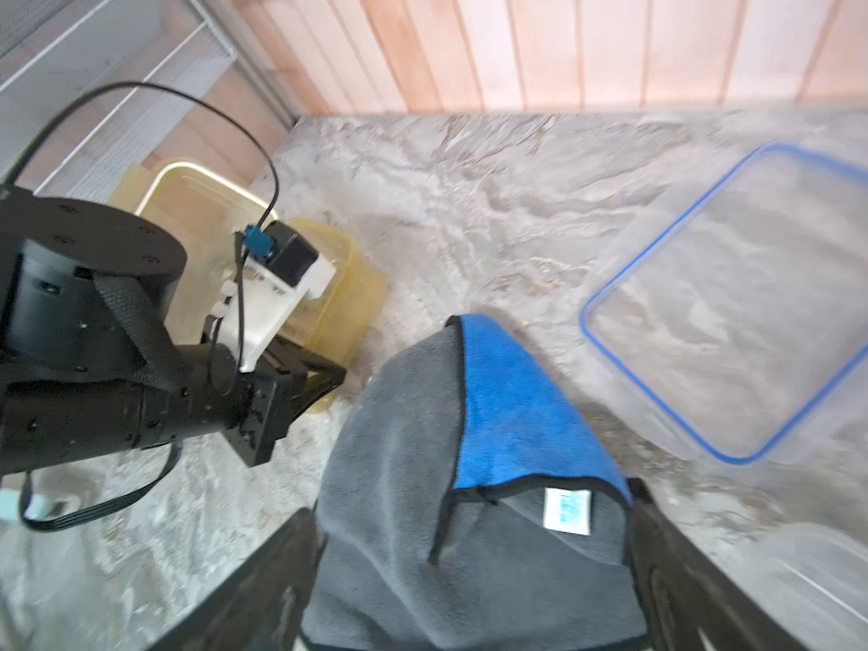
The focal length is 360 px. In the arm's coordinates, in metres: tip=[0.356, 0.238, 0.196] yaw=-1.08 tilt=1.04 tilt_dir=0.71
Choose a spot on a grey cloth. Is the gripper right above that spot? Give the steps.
Grey cloth: pixel (518, 586)
Where the gripper would land: (568, 543)
Gap right in the image: about -0.037 m
Gap up in the image: about -0.023 m
Image right, in the arm's axes = (cos(yaw), sin(yaw)) = (cos(-1.08), sin(-1.08)) = (0.471, -0.882)
Image up, in the arm's axes = (-sin(yaw), cos(yaw)) = (0.882, 0.471)
Move = gap right * image right + gap up * image up = -0.037 * (0.471, -0.882) + (-0.023) * (0.882, 0.471) = (-0.038, 0.022) m
New position = tip + move = (0.356, 0.238) + (-0.038, 0.022) = (0.318, 0.260) m
Distance to move = sqrt((-0.038)^2 + 0.022^2) = 0.044 m
Lined up (within 0.02 m)? 0.044 >= 0.02, so no
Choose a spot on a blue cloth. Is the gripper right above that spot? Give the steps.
Blue cloth: pixel (525, 435)
Where the gripper would land: (568, 543)
Gap right in the image: about -0.021 m
Gap up in the image: about 0.060 m
Image right, in the arm's axes = (cos(yaw), sin(yaw)) = (cos(-1.08), sin(-1.08)) = (0.471, -0.882)
Image up, in the arm's axes = (-sin(yaw), cos(yaw)) = (0.882, 0.471)
Move = gap right * image right + gap up * image up = -0.021 * (0.471, -0.882) + 0.060 * (0.882, 0.471) = (0.043, 0.047) m
New position = tip + move = (0.356, 0.238) + (0.043, 0.047) = (0.399, 0.285) m
Distance to move = sqrt(0.043^2 + 0.047^2) = 0.064 m
Lined up (within 0.02 m)? 0.064 >= 0.02, so no
